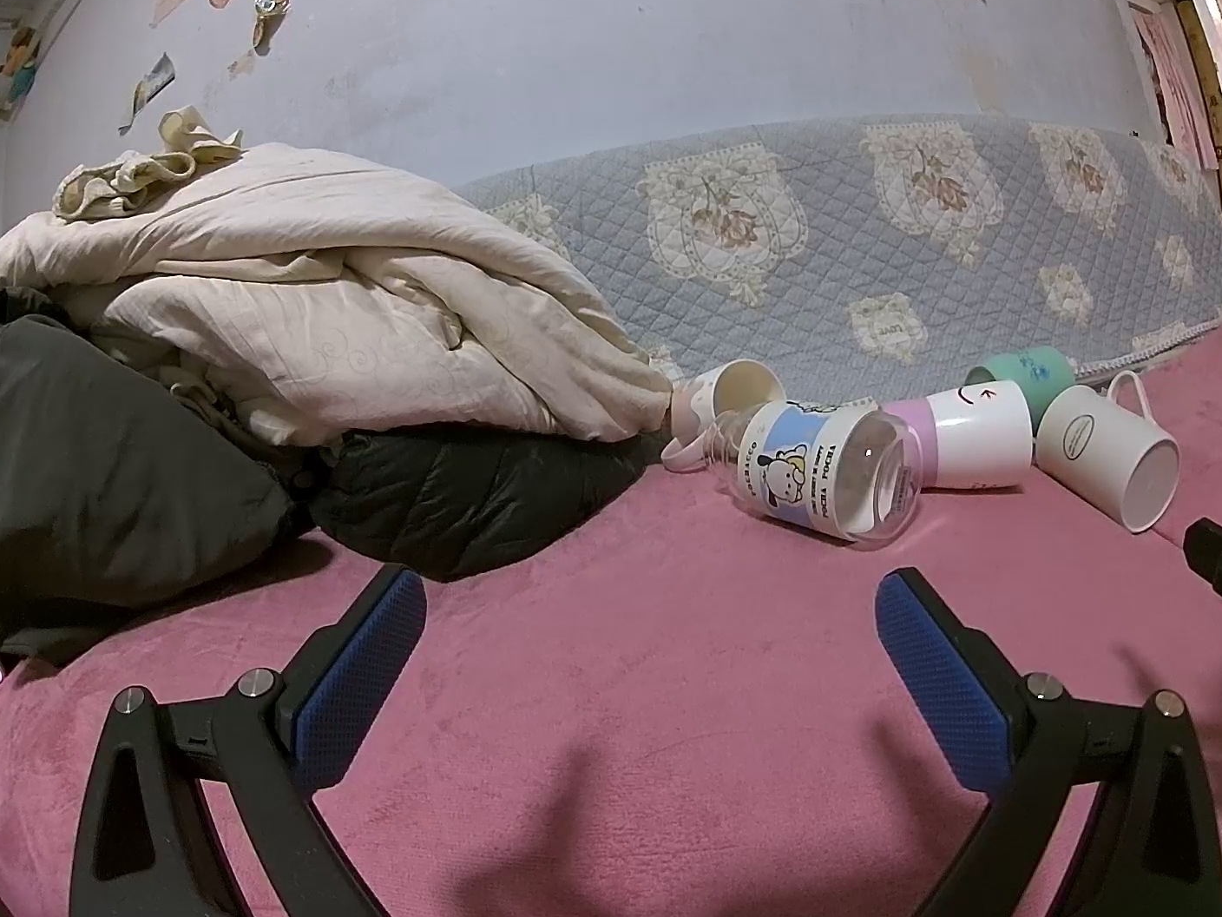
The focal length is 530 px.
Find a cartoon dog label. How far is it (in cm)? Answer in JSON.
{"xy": [781, 466], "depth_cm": 30.5}
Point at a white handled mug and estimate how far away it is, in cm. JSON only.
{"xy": [738, 385], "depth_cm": 44.8}
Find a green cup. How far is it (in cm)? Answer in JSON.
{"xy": [1041, 372], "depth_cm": 37.2}
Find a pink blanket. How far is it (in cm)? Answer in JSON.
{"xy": [651, 741], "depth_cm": 17.2}
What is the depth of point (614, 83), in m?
0.64
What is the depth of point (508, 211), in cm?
62.6
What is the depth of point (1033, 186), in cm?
54.5
